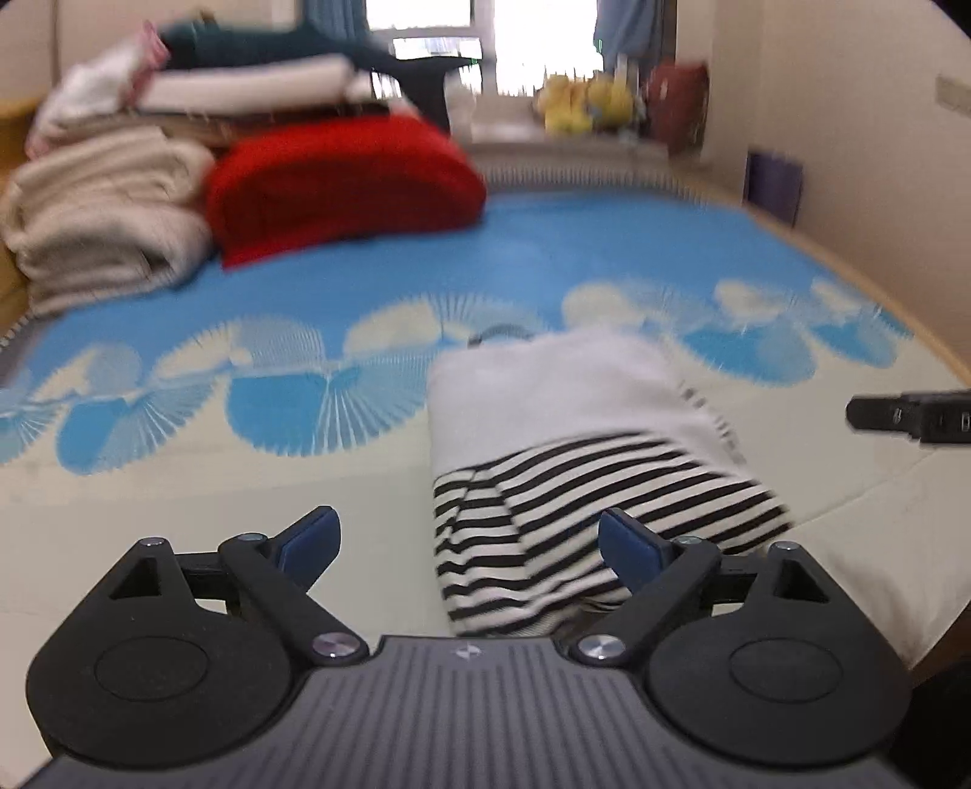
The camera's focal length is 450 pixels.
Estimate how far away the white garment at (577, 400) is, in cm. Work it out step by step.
Actual size ≈ 22.3 cm
Edges: (428, 405), (684, 397)
Size in pixels = √((684 − 428)² + (405 − 397)²) = 256 px
Depth = focal length × actual size ÷ size in pixels = 450 × 22.3 ÷ 256 = 39.2 cm
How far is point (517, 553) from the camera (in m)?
0.27
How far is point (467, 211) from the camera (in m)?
0.87
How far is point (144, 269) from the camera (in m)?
0.71
